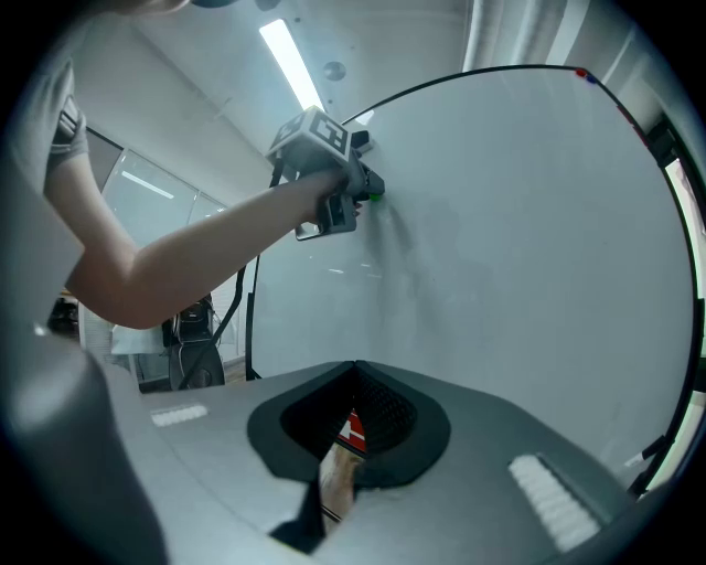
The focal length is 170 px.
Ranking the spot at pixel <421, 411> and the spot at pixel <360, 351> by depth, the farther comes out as the spot at pixel <360, 351>.
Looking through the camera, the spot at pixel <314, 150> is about 6.7 inches away.
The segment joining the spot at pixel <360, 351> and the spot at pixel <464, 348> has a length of 7.1 inches.
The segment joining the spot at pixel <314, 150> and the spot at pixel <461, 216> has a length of 8.9 inches.
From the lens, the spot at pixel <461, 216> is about 8.7 inches away.
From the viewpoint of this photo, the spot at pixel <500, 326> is 6.9 inches away.
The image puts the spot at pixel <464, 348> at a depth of 7.8 inches.
